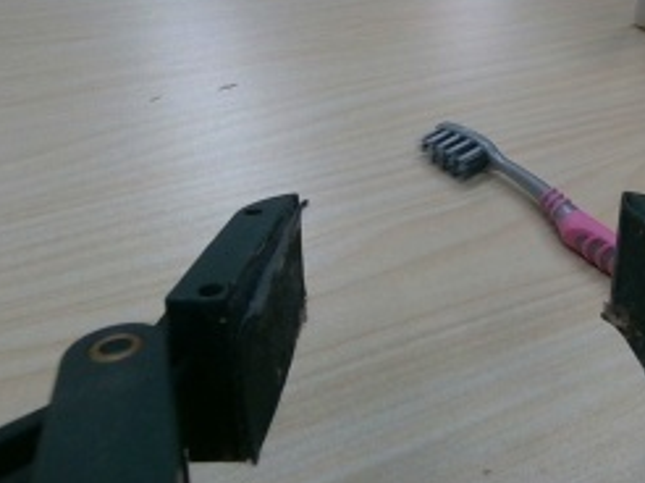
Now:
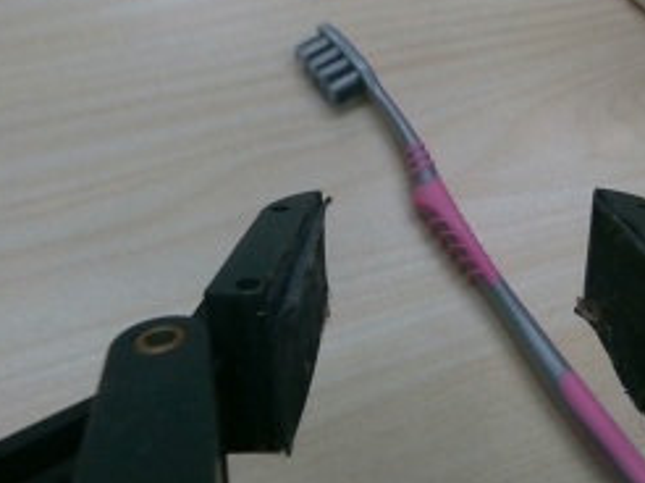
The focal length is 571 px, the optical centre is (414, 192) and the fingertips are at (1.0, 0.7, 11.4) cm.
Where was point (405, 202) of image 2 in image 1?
[553, 241]
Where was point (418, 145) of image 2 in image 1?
[550, 190]
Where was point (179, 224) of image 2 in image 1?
[338, 278]
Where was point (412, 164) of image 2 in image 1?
[550, 205]
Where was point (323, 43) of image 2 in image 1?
[446, 133]
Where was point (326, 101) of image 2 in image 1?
[456, 178]
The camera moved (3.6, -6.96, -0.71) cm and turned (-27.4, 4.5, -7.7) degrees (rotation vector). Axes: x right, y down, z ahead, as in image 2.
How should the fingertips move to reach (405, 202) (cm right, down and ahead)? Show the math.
Same point in image 1: (553, 241)
Lens distortion: small
Corrected for the turn = (553, 241) rotated by (27.4, -4.5, 7.7) degrees = (525, -25)
Shift in y = -25 - 202 = -227 px
Pixels from centre = -25 - 192 = -217 px
Depth = (focal length * move down - pixels from centre * move ahead) / shift = (571 * (-6.96) - (-217) * (-0.71)) / (-227) = (-3974.16 - 154.07) / (-227) = -4128.23 / (-227) = 18.2 cm
Right of the camera = (x - centre x) * depth / focal length = (405 - 414) * 18.2 / 571 = -0.3 cm
Down from the camera = (y - centre y) * depth / focal length = (202 - 192) * 18.2 / 571 = 0.3 cm
From the fingertips = (right, down, depth) - fingertips = (-0.3, 0.3, 18.2) - (1.0, 0.7, 11.4) = (-1.3, -0.4, 6.8) cm
Between the fingers? no
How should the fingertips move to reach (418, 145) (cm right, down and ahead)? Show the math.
Same point in image 1: (550, 190)
Lens distortion: small
Corrected for the turn = (550, 190) rotated by (27.4, -4.5, 7.7) degrees = (535, -85)
Shift in y = -85 - 145 = -230 px
Pixels from centre = -85 - 192 = -277 px
Depth = (focal length * move down - pixels from centre * move ahead) / shift = (571 * (-6.96) - (-277) * (-0.71)) / (-230) = (-3974.16 - 196.67) / (-230) = -4170.83 / (-230) = 18.1 cm
Right of the camera = (x - centre x) * depth / focal length = (418 - 414) * 18.1 / 571 = 0.1 cm
Down from the camera = (y - centre y) * depth / focal length = (145 - 192) * 18.1 / 571 = -1.5 cm
From the fingertips = (right, down, depth) - fingertips = (0.1, -1.5, 18.1) - (1.0, 0.7, 11.4) = (-0.9, -2.2, 6.7) cm
Between the fingers? no
